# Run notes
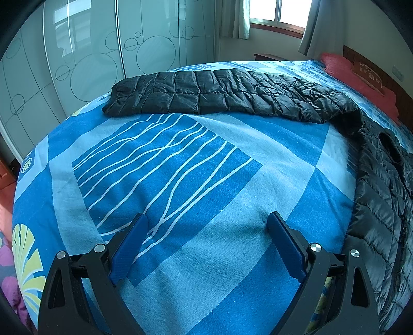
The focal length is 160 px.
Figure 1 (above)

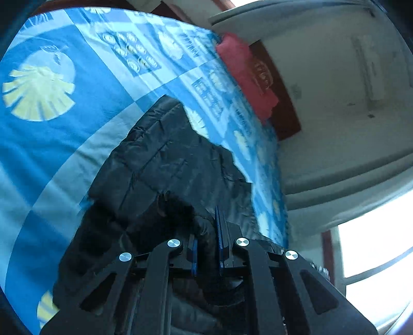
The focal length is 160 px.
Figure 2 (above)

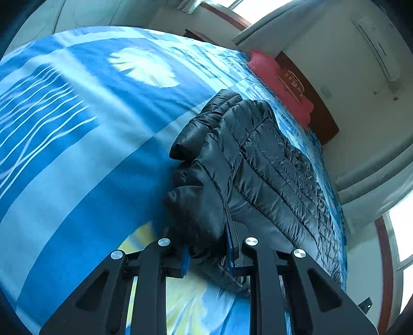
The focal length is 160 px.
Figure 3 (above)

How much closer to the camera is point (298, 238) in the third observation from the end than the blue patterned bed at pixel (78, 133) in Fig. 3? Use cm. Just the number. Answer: 3.6
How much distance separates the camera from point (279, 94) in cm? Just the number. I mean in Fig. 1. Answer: 19.6
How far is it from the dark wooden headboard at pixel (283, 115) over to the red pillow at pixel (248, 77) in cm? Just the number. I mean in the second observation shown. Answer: 69.7
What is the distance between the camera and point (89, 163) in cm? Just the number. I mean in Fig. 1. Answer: 13.1
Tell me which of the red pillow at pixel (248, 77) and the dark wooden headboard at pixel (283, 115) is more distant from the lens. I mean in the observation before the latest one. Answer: dark wooden headboard
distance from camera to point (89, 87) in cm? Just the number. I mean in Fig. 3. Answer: 13.0
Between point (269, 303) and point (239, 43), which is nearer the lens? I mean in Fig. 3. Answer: point (269, 303)
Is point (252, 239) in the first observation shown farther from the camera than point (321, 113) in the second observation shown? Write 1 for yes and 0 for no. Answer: 0
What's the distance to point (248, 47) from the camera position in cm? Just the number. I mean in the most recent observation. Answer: 116.2
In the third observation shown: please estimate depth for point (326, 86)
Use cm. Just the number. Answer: 114.6
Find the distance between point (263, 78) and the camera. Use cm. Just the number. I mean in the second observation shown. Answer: 106.7
